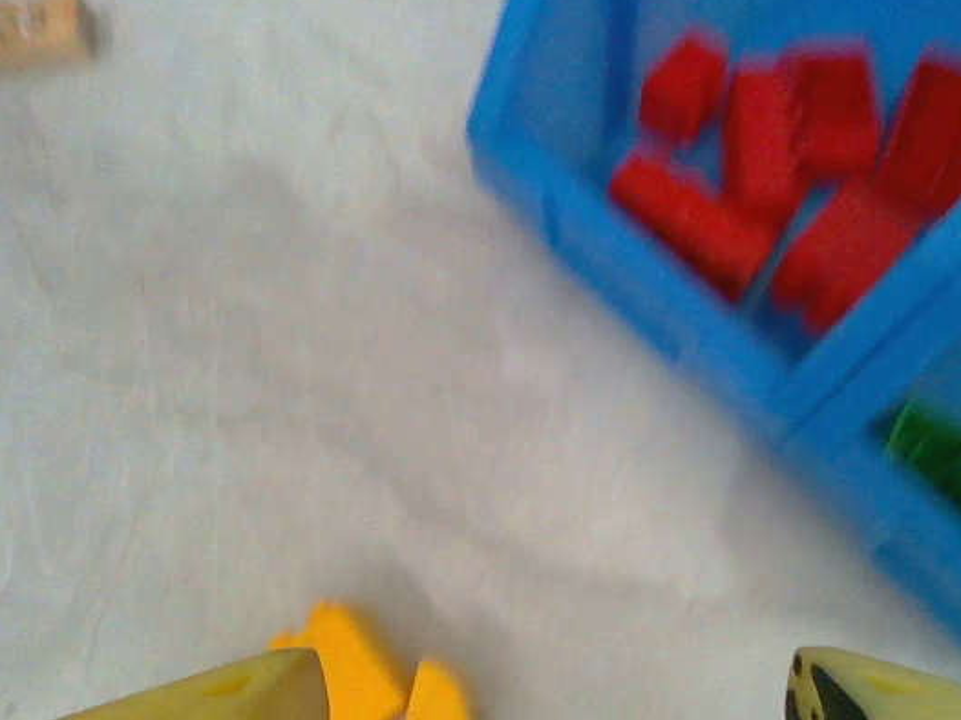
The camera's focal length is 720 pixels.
Suppose the red lego seen at <682, 101> gets nudged to the left in the picture; would it end up more centred?
Answer:
Yes.
After giving the photo a quarter turn to the right, is the gripper below or above the red lego seen at <682, 101>?
Answer:
Above.
